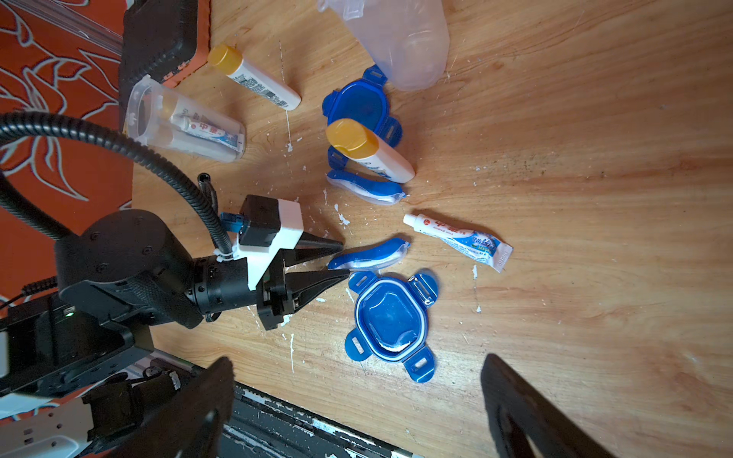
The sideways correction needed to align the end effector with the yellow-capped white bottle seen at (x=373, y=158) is 1.1 cm right.
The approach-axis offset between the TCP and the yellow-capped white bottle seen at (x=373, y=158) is 14.6 cm.
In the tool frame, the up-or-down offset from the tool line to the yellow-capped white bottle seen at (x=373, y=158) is 3.9 cm up.
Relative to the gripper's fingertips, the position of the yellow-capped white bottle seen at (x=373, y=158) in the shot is higher.
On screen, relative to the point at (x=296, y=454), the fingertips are higher.
